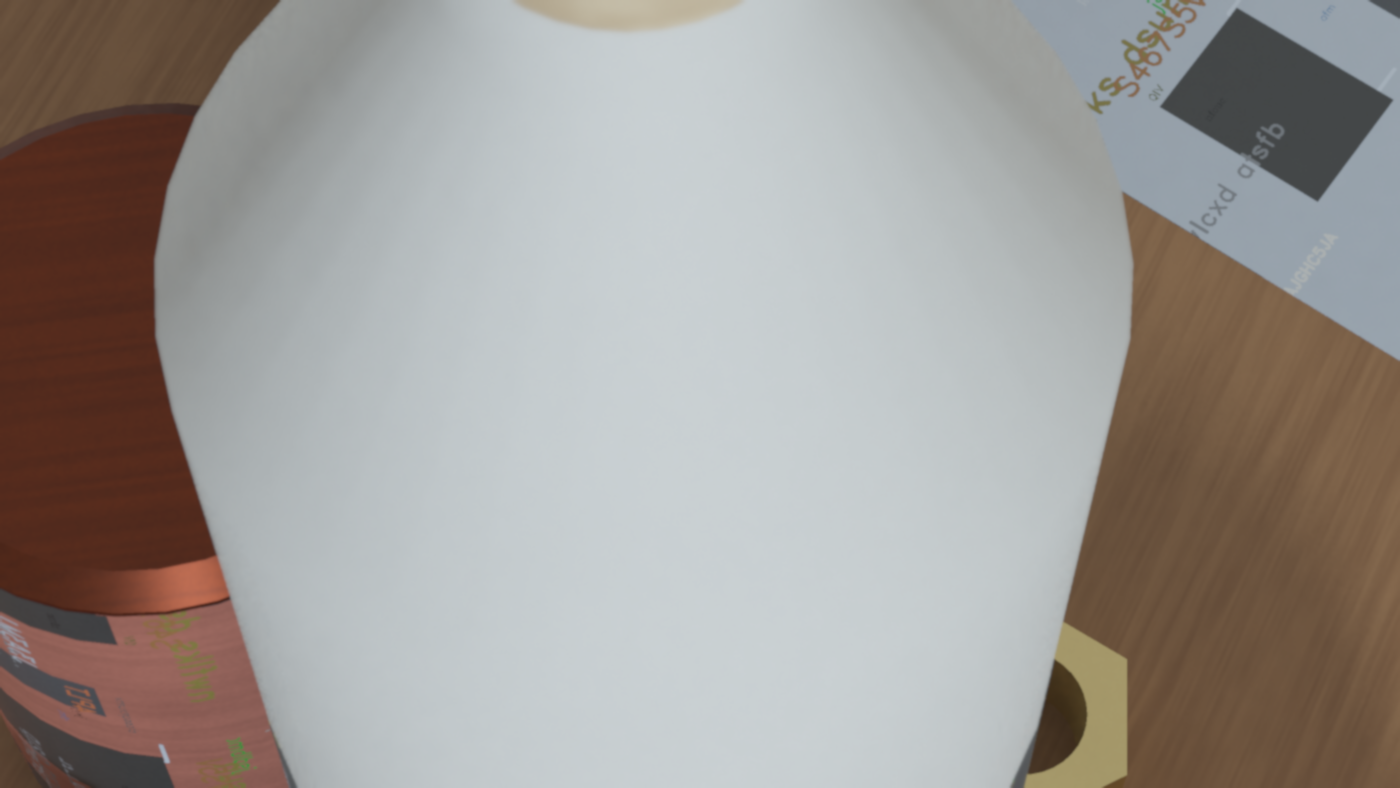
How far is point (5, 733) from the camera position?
1.784ft

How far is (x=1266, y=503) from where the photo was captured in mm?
561

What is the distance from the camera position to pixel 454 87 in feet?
0.875

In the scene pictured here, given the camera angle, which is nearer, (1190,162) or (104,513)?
(104,513)

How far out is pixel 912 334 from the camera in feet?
0.932

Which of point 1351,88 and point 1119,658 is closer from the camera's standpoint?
point 1119,658

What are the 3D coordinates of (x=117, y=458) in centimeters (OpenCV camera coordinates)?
(-7.3, 0.8, 44.3)

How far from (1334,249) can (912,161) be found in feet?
1.033

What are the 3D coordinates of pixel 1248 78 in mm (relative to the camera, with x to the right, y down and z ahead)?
(93, -53, 595)

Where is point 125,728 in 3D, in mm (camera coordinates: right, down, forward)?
(-78, 45, 475)

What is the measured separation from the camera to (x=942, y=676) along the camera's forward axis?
1.024 feet

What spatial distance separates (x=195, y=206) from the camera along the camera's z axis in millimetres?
308

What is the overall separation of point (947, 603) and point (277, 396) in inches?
2.34

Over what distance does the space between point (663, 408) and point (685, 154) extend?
2.3 centimetres

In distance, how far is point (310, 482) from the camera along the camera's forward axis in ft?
0.968

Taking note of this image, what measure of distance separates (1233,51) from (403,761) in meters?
0.313

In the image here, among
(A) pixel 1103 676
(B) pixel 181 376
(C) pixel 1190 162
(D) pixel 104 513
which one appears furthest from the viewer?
(C) pixel 1190 162

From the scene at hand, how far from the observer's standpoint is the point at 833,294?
0.277m

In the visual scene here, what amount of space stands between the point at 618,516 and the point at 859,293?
1.06 inches

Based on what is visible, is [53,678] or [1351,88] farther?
[1351,88]

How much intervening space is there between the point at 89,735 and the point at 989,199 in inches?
9.05

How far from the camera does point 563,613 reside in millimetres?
290

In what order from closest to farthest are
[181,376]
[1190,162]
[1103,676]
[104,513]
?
[181,376] < [104,513] < [1103,676] < [1190,162]
